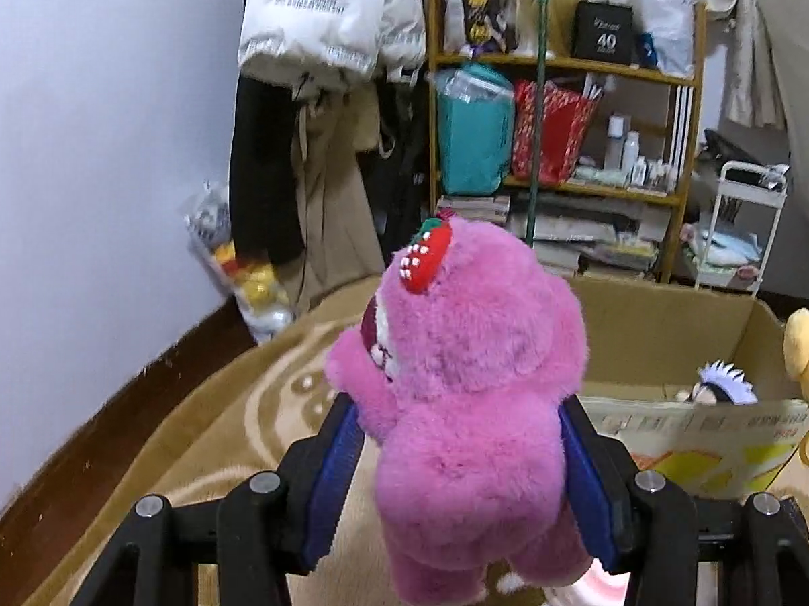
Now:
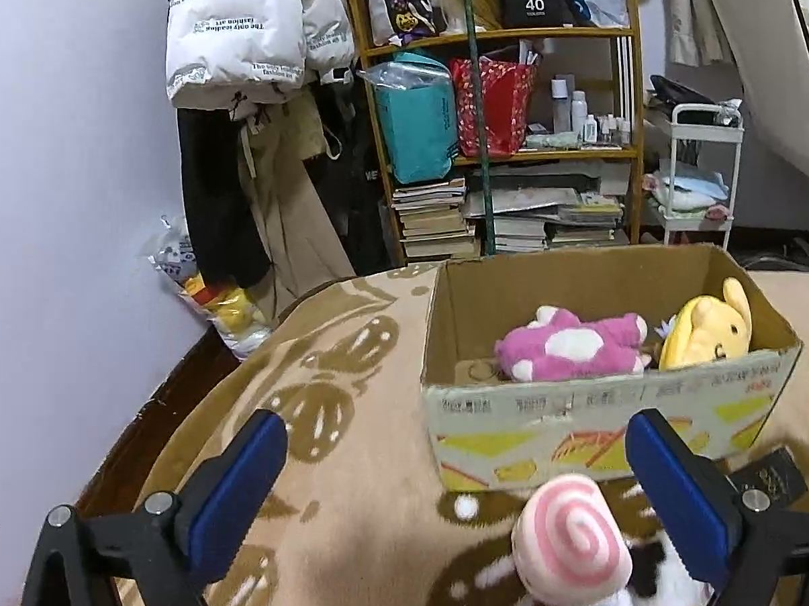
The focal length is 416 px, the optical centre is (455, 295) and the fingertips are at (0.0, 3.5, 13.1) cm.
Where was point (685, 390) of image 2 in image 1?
[725, 427]
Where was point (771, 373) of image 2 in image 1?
[797, 423]
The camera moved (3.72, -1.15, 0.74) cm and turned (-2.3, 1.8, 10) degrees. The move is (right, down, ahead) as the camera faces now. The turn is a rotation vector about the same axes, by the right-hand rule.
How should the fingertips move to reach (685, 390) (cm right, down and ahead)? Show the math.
Match in image 1: (725, 427)
Lens distortion: too large to triangulate
Depth by eye ~ 20.2 cm
Right of the camera ~ 12.9 cm
Down from the camera ~ 5.3 cm
From the fingertips = (right, down, depth) - fingertips = (12.9, 5.3, 20.2) - (0.0, 3.5, 13.1) = (12.9, 1.8, 7.1) cm
Between the fingers? no
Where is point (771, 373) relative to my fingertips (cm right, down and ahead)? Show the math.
Match in image 1: (797, 423)
Lens distortion: too large to triangulate
Depth by eye ~ 19.8 cm
Right of the camera ~ 19.5 cm
Down from the camera ~ 4.8 cm
From the fingertips = (right, down, depth) - fingertips = (19.5, 4.8, 19.8) - (0.0, 3.5, 13.1) = (19.5, 1.3, 6.7) cm
Between the fingers? no
